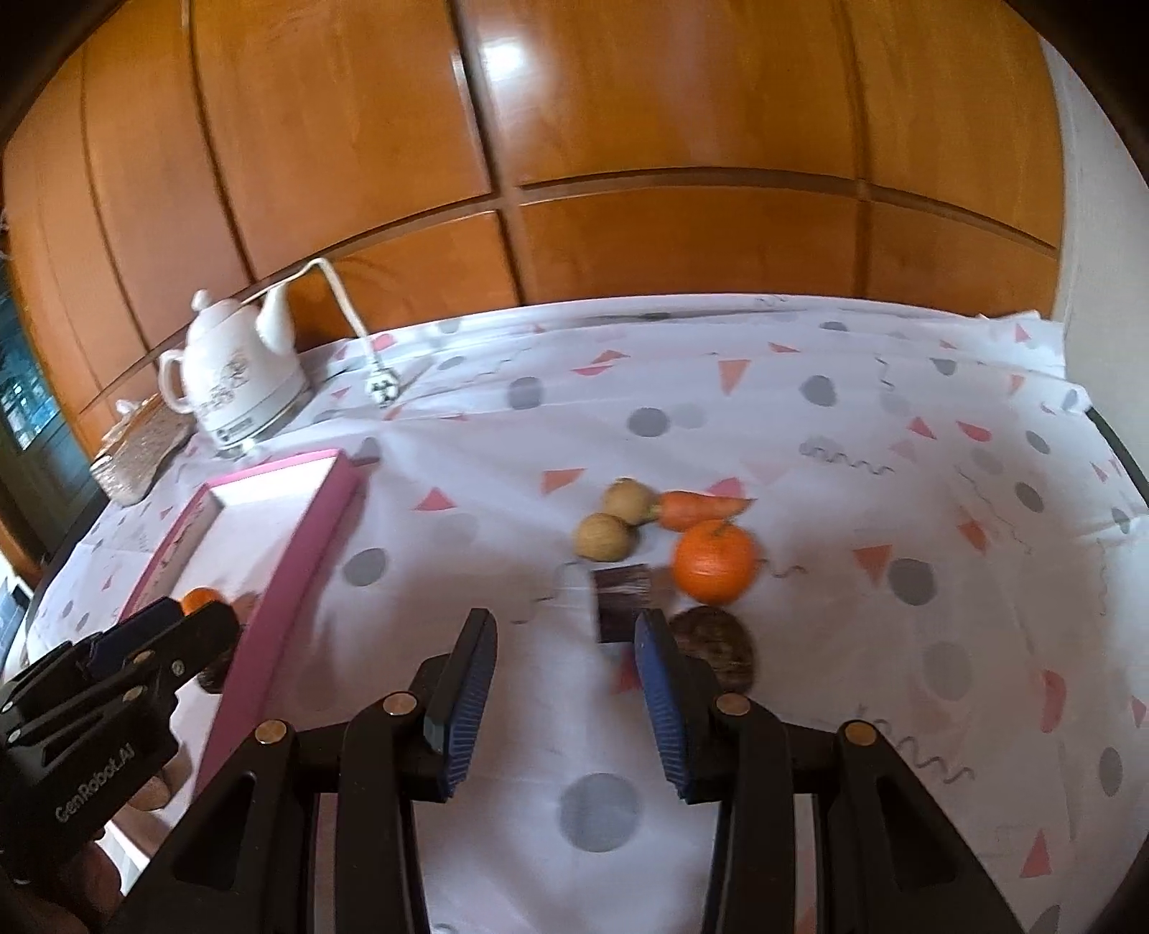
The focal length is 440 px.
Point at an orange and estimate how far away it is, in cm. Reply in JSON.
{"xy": [716, 556], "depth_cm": 17.9}
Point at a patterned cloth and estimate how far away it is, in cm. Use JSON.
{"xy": [943, 516], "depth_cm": 19.3}
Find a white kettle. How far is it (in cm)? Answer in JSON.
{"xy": [245, 384], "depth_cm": 37.6}
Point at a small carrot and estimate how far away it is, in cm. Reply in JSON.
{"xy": [680, 507], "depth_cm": 22.1}
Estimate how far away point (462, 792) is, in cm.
14.2
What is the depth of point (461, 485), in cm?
28.1
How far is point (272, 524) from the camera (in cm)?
28.6
